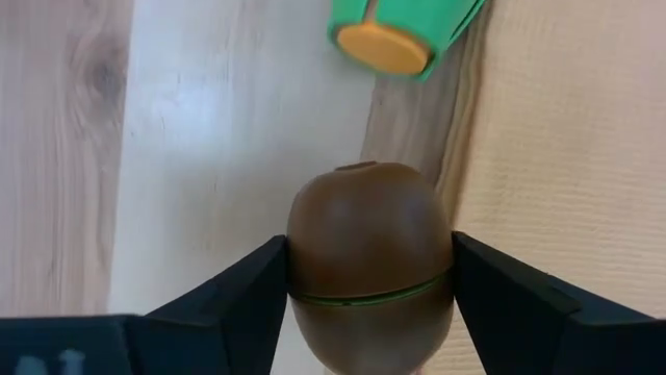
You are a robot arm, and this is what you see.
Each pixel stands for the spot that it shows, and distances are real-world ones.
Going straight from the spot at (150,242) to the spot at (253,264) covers 68mm.
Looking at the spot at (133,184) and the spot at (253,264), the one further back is the spot at (133,184).
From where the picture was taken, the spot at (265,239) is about 133mm away.
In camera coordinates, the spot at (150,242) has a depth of 128mm.
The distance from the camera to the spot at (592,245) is 136mm.
